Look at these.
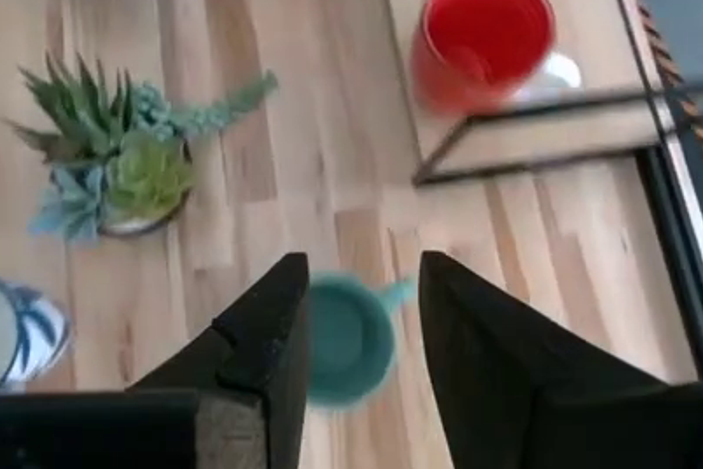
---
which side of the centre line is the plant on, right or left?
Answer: Left
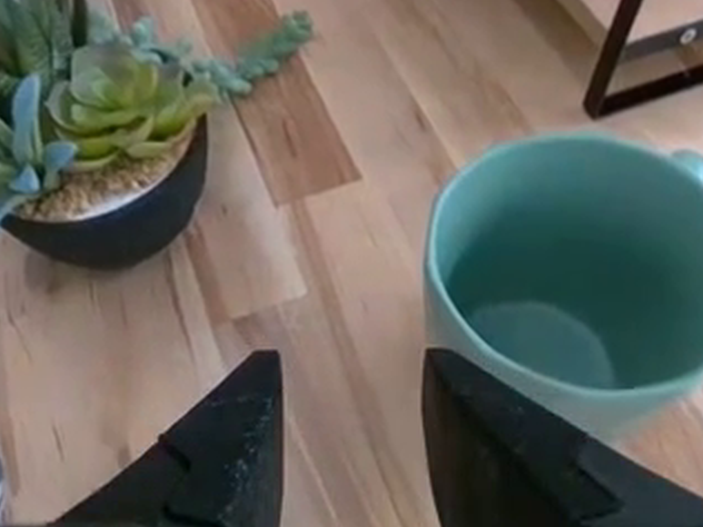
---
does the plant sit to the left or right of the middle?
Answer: Left
